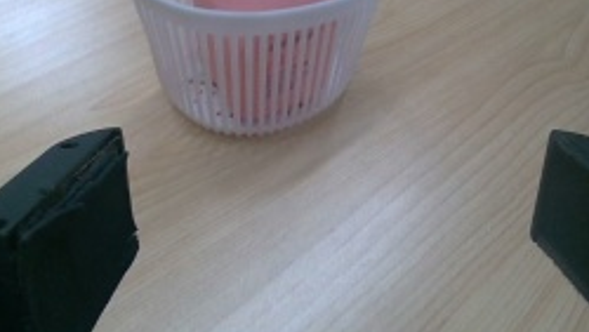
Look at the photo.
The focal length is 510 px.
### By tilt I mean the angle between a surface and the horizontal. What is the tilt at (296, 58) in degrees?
89°.

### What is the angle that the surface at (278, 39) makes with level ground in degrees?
87°.

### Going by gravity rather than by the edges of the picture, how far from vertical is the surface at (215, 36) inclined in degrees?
3°.

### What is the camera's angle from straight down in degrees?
36°.

